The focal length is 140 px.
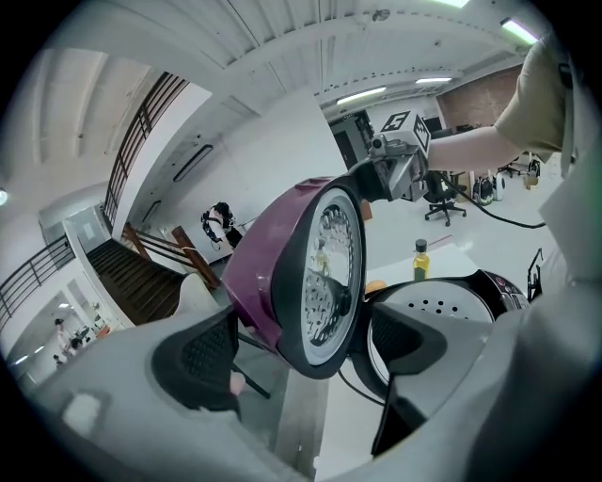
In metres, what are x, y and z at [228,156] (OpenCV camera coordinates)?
(-1.536, -1.641, 2.479)

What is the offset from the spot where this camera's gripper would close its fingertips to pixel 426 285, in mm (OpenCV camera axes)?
(263, 55, 134)

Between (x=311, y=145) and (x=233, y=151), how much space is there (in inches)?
61.28

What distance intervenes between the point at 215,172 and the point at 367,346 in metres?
3.53

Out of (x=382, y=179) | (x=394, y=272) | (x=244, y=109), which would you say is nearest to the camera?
(x=382, y=179)

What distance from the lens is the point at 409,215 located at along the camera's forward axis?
2103 millimetres

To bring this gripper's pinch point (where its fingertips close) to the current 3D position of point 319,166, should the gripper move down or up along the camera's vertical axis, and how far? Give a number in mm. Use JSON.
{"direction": "up", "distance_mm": 1368}

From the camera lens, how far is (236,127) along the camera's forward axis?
7.240 feet

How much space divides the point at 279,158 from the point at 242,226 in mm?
1476

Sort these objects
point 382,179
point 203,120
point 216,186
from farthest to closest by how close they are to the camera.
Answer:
point 216,186, point 203,120, point 382,179

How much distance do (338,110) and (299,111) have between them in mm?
1898

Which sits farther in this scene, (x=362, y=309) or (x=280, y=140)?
(x=280, y=140)

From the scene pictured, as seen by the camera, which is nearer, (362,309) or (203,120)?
(362,309)

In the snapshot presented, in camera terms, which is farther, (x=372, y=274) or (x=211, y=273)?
(x=211, y=273)

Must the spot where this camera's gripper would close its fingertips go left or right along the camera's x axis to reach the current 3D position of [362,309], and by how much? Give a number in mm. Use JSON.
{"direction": "right", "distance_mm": 121}

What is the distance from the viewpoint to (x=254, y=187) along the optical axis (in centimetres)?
273.6

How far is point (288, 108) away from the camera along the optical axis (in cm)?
202.7

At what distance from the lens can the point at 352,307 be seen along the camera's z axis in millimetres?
239

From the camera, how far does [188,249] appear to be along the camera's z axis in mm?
2006

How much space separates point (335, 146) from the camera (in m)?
2.29

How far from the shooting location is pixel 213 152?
2444mm

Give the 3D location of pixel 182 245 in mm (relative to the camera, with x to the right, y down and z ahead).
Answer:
(-2016, 144, 1957)

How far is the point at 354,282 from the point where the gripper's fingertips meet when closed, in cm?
17.3

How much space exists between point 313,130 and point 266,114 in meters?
0.93

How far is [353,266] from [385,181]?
184mm

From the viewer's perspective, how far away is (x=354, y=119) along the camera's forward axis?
4.28m

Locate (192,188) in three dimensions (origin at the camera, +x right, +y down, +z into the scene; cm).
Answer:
(-266.2, -115.5, 280.1)
